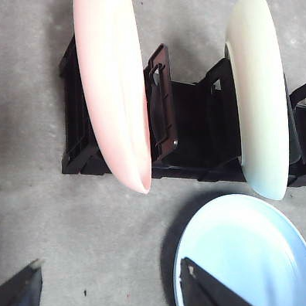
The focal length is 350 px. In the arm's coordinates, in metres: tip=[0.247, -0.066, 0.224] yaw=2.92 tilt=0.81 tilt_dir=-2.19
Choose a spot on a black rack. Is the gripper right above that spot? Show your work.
Black rack: at (191, 131)
Where the gripper would land: (24, 303)
Error right in the image ≈ 0.176 m
Error up in the image ≈ 0.193 m
Image right, in the arm's axes = (cos(yaw), sin(yaw)) = (cos(2.92), sin(2.92)) = (-0.976, 0.220)
Image up, in the arm's axes = (-sin(yaw), cos(yaw)) = (-0.220, -0.976)
Move = error right · image right + error up · image up = 0.176 · (-0.976, 0.220) + 0.193 · (-0.220, -0.976) = (-0.214, -0.150) m
Target = tip + move = (0.247, -0.066) + (-0.214, -0.150) = (0.033, -0.216) m
Distance to move = √((-0.214)² + (-0.150)²) = 0.261 m
Lined up (within 0.02 m)? 0.261 ≥ 0.02, so no
